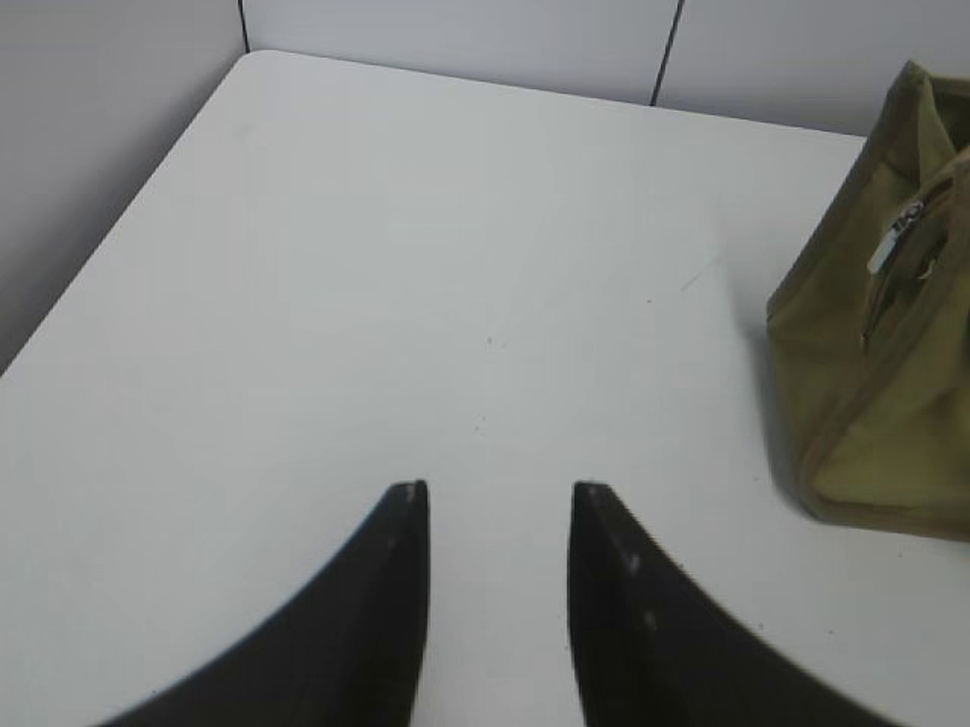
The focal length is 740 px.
The small silver slider at pixel (908, 220) lies to the gripper's right.
On the wrist cam picture, the small silver slider at pixel (908, 220) is away from where the fingers aim, vertically, by 0.1 in up.
The estimated depth of the small silver slider at pixel (908, 220) from the camera is 13.6 in.
